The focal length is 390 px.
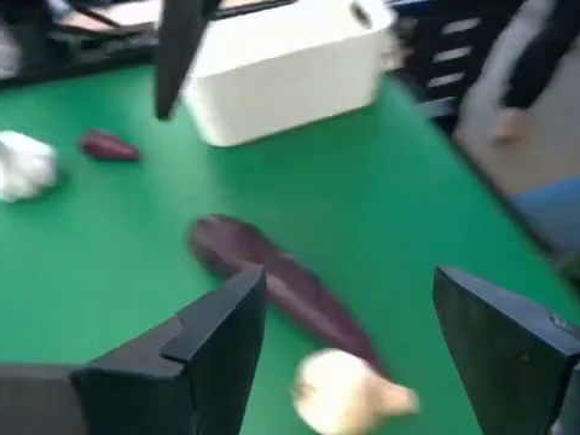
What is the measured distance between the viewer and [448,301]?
9.9 cm

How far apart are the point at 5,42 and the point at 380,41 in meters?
0.384

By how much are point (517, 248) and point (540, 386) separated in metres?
0.257

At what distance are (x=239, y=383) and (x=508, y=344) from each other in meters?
0.054

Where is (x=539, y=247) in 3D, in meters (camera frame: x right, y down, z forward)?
(0.188, 0.022, 0.282)

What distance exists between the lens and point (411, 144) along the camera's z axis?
0.361 m

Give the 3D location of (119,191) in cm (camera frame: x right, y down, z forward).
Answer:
(-15.0, -2.3, 35.4)

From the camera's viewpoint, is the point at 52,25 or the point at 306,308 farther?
the point at 52,25

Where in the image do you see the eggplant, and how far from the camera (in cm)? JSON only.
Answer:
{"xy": [290, 288], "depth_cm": 24.2}

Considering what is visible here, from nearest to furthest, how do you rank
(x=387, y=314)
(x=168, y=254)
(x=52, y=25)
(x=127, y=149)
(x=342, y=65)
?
1. (x=387, y=314)
2. (x=168, y=254)
3. (x=342, y=65)
4. (x=127, y=149)
5. (x=52, y=25)

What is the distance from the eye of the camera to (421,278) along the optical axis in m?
0.275

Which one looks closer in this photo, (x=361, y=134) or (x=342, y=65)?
(x=342, y=65)

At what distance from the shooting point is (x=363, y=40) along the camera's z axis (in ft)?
1.085

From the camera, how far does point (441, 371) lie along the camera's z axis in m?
0.234

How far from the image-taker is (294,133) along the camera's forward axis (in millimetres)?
382

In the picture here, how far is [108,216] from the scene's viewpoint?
335 mm

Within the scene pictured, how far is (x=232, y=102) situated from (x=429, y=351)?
9.59 inches

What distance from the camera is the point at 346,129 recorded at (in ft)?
1.252

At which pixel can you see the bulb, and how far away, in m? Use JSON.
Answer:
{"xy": [349, 389], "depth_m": 0.193}
